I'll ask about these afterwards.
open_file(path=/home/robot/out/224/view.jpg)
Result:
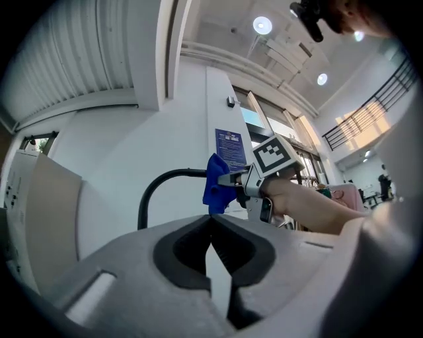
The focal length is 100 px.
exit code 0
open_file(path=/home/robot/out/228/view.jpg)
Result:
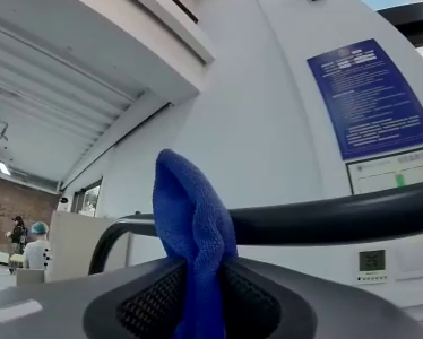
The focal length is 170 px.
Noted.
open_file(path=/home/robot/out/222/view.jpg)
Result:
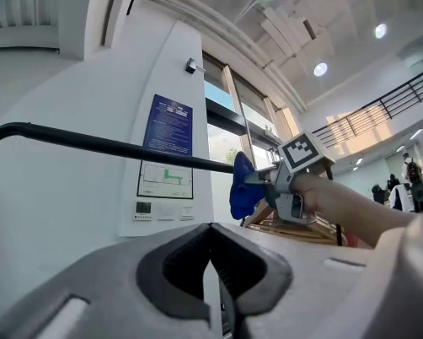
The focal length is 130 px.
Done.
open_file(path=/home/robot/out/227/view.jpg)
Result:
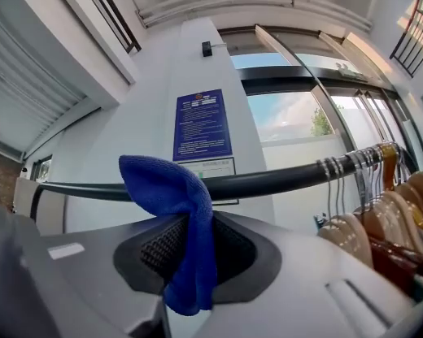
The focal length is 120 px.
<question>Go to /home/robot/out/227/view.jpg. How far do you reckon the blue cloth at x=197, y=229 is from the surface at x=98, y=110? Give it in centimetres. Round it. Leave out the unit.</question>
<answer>157</answer>
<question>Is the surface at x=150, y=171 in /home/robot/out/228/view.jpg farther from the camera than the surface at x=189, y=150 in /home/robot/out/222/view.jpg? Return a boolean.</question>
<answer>True</answer>
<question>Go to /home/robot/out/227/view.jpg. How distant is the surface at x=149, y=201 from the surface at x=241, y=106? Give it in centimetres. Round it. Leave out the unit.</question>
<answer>68</answer>
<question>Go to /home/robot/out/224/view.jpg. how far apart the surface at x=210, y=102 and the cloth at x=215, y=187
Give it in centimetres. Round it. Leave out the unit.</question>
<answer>127</answer>
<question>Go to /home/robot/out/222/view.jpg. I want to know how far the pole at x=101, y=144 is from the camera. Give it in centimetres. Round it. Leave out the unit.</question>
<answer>16</answer>
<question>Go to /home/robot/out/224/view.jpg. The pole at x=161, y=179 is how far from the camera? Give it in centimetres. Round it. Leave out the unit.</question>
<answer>25</answer>
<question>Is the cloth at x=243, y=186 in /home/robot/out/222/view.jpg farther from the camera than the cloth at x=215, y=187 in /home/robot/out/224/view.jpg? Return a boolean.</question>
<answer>True</answer>
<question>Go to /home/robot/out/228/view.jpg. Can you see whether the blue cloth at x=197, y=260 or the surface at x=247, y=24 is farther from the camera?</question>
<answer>surface at x=247, y=24</answer>
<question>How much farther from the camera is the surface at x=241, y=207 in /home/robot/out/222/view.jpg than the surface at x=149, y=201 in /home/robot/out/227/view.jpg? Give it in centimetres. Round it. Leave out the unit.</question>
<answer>19</answer>
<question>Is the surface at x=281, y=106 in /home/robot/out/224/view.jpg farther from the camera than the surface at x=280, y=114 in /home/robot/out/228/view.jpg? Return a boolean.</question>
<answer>True</answer>
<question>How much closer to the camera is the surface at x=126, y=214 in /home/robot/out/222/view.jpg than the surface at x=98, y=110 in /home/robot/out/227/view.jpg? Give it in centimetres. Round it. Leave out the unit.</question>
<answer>43</answer>
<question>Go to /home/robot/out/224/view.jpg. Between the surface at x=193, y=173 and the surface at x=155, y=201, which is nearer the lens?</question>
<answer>surface at x=193, y=173</answer>
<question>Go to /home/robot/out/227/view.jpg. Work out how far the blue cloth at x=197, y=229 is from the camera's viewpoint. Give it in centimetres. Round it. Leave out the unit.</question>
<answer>10</answer>
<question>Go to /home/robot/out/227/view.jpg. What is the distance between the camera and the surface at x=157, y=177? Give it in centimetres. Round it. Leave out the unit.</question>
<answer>11</answer>
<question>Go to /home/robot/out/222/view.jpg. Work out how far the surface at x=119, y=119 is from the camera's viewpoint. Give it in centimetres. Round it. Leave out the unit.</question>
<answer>58</answer>
